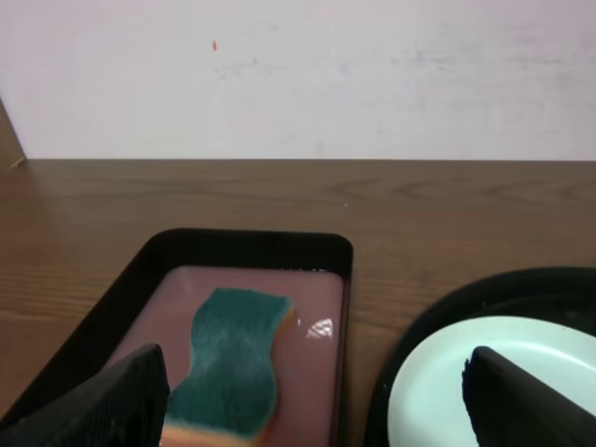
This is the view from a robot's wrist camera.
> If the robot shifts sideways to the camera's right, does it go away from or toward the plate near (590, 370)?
toward
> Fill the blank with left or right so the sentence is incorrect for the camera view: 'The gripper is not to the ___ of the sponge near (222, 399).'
right
